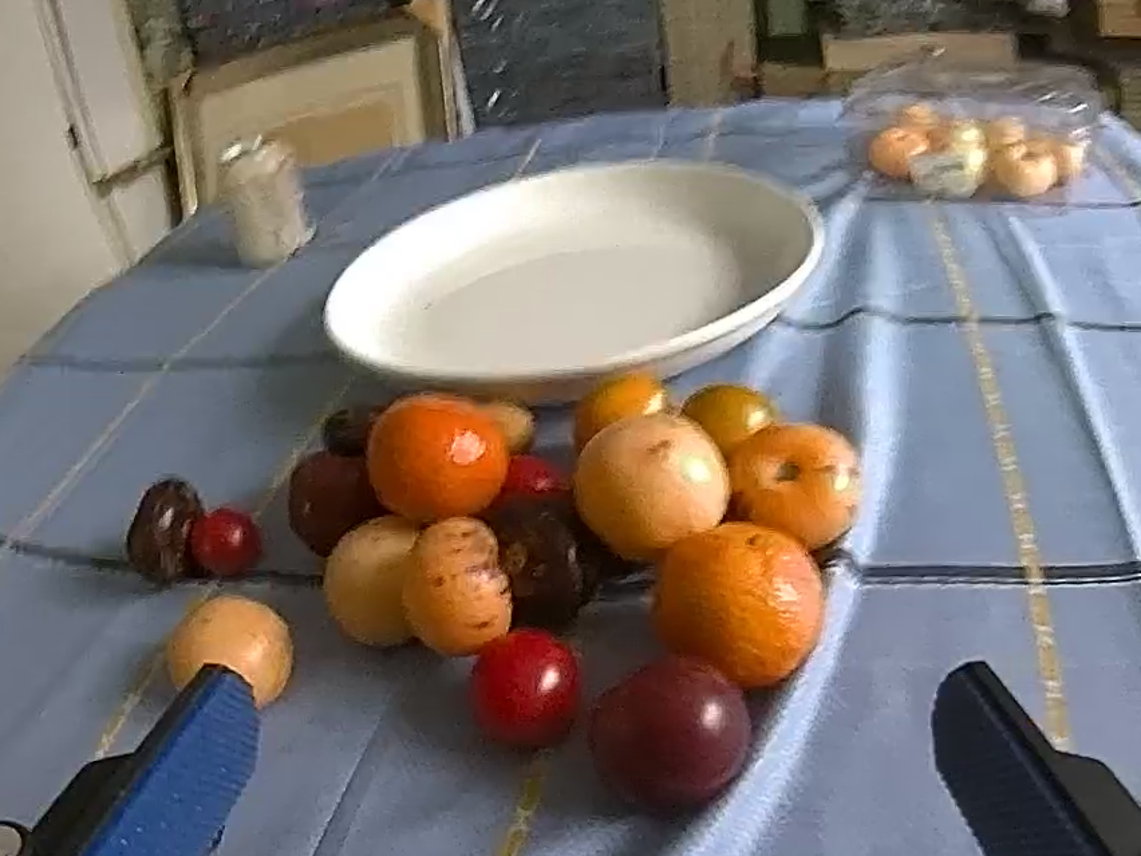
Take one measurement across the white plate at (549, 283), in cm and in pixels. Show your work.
True size ≈ 24.5 cm
Edges: (333, 339), (820, 224)
Apparent size = √((820 − 333)² + (339 − 224)²) = 500 px
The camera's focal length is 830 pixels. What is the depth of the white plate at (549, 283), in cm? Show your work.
Depth = focal length × true size / apparent size = 830 × 24.5 / 500 = 40.7 cm
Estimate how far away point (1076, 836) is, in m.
0.068
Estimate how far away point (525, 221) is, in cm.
50.2
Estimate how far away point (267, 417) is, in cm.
39.8
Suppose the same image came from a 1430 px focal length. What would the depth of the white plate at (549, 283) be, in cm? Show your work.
Depth = focal length × true size / apparent size = 1430 × 24.5 / 500 = 70.1 cm
